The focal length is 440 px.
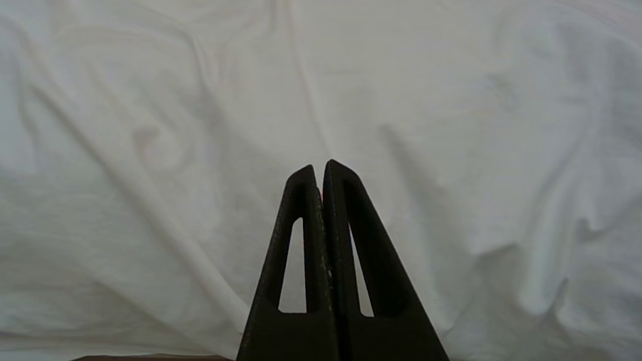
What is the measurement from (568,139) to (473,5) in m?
0.135

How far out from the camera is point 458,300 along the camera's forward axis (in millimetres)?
313

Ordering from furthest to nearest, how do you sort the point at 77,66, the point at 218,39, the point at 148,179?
the point at 218,39
the point at 77,66
the point at 148,179

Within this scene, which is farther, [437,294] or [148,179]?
[437,294]

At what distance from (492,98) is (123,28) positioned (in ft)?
0.968

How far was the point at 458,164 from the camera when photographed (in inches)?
12.10

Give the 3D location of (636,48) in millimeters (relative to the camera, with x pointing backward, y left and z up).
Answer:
(-324, -214, 89)

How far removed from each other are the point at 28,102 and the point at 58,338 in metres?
0.207

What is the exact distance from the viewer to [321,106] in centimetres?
31.6

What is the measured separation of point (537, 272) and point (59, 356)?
44.1 cm

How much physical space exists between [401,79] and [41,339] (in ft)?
1.356

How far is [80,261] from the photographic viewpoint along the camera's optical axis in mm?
298

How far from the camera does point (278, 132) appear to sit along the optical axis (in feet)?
0.980

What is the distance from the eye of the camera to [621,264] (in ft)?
1.004

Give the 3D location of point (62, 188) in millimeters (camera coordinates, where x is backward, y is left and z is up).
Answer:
(-286, 176, -5)

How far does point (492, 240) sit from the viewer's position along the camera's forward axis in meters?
0.300

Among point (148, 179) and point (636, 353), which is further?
point (636, 353)

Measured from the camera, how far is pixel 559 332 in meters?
0.332

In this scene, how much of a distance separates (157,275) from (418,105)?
22.2 cm

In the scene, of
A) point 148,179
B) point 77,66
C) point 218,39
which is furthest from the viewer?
point 218,39

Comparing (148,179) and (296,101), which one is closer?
(148,179)

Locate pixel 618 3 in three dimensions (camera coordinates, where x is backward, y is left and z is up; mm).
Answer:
(-429, -267, 159)

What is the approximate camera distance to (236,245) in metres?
0.299
